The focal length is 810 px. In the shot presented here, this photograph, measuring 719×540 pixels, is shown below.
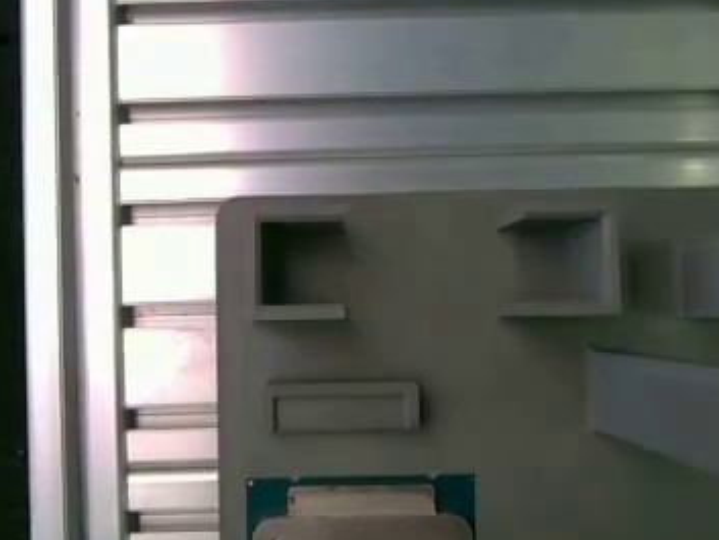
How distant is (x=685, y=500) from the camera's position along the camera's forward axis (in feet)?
1.038

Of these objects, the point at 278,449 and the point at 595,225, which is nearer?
the point at 595,225

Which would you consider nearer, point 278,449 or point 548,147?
point 278,449

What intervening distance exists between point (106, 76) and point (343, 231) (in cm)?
11.2

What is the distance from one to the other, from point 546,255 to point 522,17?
0.096 metres

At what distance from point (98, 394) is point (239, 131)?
11.7cm

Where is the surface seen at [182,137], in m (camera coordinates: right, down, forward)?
(-0.070, -0.052, 0.317)

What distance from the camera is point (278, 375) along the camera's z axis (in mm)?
307

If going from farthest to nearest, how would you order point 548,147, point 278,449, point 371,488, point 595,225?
point 548,147, point 278,449, point 595,225, point 371,488

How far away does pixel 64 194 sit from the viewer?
1.023ft

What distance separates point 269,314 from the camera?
0.883 ft

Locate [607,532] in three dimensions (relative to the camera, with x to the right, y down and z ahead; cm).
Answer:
(9.5, 10.1, 31.3)

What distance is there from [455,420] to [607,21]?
0.170 m

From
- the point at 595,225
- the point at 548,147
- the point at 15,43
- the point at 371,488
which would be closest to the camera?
the point at 371,488

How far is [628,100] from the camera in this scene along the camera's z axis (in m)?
0.329

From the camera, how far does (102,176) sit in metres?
0.313

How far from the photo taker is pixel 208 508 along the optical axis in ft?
1.017

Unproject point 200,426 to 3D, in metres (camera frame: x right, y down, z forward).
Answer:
(-0.062, 0.061, 0.312)

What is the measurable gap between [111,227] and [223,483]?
0.355 feet

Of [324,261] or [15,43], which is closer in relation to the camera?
[324,261]

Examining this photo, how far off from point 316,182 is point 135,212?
2.87 inches

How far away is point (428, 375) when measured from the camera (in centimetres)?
31.1

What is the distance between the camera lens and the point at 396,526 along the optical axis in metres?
0.153
